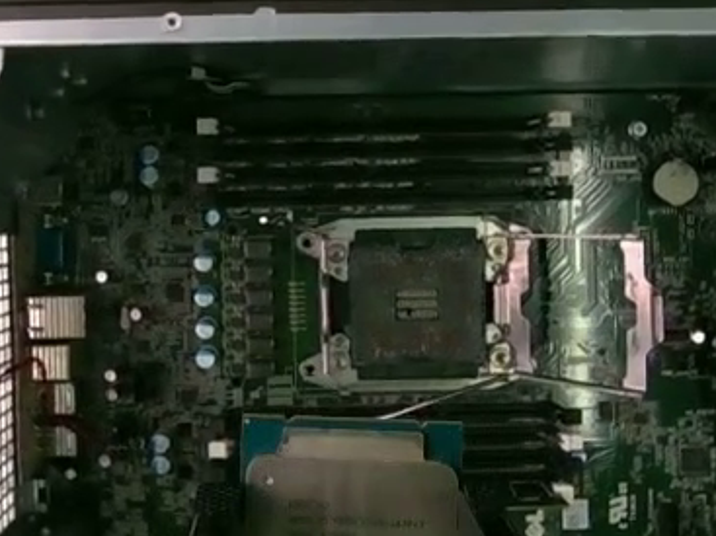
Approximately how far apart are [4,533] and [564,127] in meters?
0.276

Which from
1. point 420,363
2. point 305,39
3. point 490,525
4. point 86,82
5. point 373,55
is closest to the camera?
point 490,525

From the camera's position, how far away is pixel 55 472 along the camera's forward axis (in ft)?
1.057

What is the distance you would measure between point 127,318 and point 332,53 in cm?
16.8

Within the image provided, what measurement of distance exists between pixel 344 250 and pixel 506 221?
0.236 feet

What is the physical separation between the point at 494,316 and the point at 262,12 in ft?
0.642

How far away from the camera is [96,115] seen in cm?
32.7

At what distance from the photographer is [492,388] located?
13.68 inches

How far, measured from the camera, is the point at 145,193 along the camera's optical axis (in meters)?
0.330

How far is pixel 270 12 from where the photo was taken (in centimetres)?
18.4

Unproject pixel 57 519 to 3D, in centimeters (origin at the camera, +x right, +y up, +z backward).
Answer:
(-12.5, -10.4, -32.0)

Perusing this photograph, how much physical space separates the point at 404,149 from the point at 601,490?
0.173 m

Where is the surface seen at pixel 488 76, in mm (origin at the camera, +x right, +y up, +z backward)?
(52, 77, -312)

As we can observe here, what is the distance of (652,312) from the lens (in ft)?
0.959

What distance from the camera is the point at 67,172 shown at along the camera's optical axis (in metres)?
0.327

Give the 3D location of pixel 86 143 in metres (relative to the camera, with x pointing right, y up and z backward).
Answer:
(-0.118, 0.054, -0.327)

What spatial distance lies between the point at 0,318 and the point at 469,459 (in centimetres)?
20.1

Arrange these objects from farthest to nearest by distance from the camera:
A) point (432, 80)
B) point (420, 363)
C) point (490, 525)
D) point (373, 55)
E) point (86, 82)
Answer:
1. point (420, 363)
2. point (432, 80)
3. point (86, 82)
4. point (373, 55)
5. point (490, 525)

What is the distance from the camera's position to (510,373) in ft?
1.117

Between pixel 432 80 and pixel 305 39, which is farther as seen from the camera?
pixel 432 80

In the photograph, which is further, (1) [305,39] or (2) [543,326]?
(2) [543,326]

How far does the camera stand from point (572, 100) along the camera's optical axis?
0.342 metres
